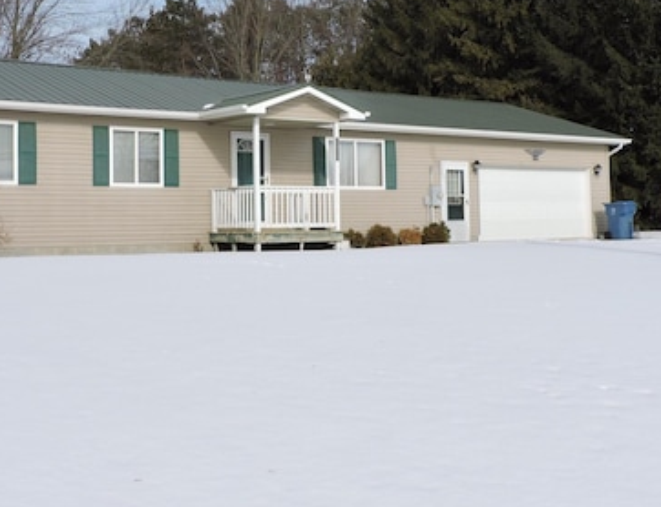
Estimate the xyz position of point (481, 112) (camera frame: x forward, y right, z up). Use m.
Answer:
(26.12, 3.98, 3.75)

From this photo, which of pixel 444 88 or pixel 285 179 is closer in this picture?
pixel 285 179

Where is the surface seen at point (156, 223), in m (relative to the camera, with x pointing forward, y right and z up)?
(19.11, -3.43, 0.59)

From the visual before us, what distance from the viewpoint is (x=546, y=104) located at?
111 feet

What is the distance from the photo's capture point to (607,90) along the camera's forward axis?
31036mm

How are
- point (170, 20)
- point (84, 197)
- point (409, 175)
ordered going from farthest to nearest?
1. point (170, 20)
2. point (409, 175)
3. point (84, 197)

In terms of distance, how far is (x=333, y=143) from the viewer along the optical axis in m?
20.4

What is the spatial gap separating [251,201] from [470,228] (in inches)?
259

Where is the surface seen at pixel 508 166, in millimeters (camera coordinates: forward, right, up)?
(24467, 4372, 2152)

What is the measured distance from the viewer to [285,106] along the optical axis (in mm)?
19257

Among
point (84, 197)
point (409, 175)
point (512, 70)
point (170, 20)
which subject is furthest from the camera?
point (170, 20)

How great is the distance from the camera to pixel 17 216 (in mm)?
17356

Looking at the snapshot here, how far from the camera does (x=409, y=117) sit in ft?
75.1

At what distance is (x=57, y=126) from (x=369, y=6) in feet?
72.2

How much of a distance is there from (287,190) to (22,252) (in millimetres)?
5347

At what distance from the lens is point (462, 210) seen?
23567mm

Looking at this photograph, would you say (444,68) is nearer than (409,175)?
No

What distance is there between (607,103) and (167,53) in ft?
63.2

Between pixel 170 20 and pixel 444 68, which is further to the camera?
pixel 170 20

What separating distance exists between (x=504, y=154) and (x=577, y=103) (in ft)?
31.8

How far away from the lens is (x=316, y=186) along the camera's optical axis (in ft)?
67.1

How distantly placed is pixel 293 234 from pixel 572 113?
1662cm

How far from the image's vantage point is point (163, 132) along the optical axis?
1907 centimetres
